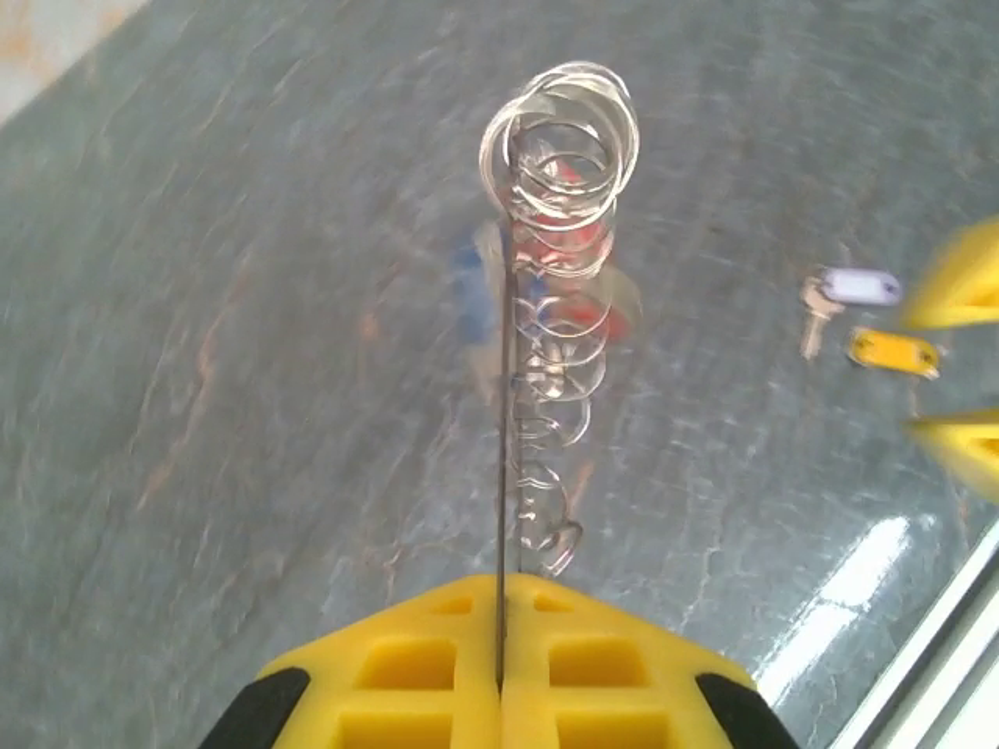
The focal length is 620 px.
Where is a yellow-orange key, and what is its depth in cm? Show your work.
Pixel: (882, 350)
Opposite edges: (850, 343), (939, 361)
Span in the image = √((939 − 850)² + (361 − 343)²) = 91 px
True span ≈ 5.3 cm
Distance from the camera = focal length × true span / span in the image = 620 × 5.3 / 91 = 36.1 cm
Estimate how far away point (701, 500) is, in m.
0.363
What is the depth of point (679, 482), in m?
0.367
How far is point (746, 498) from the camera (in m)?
0.361
